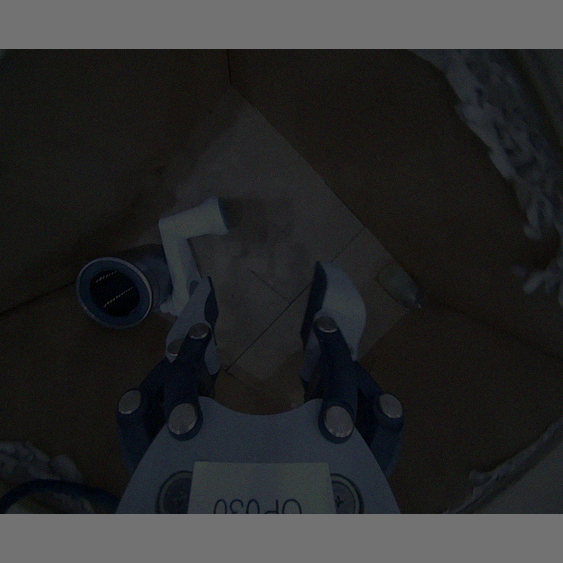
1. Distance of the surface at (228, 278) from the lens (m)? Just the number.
0.214
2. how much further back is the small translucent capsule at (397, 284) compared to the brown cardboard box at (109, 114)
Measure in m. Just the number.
0.107
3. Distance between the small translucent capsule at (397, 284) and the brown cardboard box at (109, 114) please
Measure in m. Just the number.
0.255
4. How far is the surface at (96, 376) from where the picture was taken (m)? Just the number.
0.151
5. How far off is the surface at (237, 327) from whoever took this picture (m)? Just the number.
0.230
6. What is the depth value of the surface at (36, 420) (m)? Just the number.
0.108
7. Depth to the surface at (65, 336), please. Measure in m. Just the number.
0.152
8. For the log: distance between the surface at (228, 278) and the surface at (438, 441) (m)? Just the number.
0.214
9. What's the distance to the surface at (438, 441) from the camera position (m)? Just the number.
0.137
